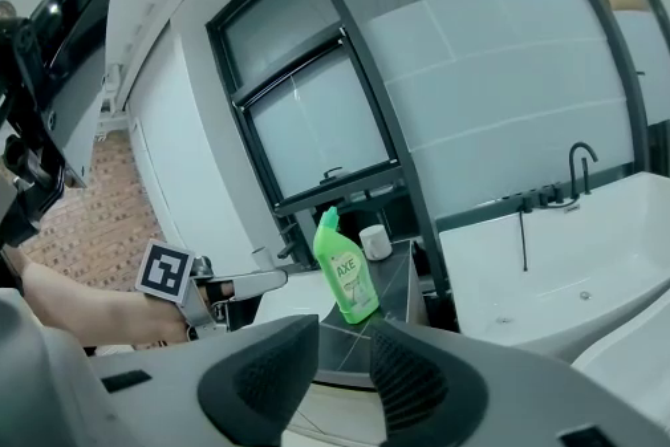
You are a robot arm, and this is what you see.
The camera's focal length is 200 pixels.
### The bottle — how wide is it in reality (cm)? Roughly is fine. Answer in JSON.
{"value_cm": 8}

### how far away is the bottle at pixel [341, 259] from the white mug at pixel [376, 244]
Measure in cm. Roughly is fine. Answer in JSON.
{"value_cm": 25}

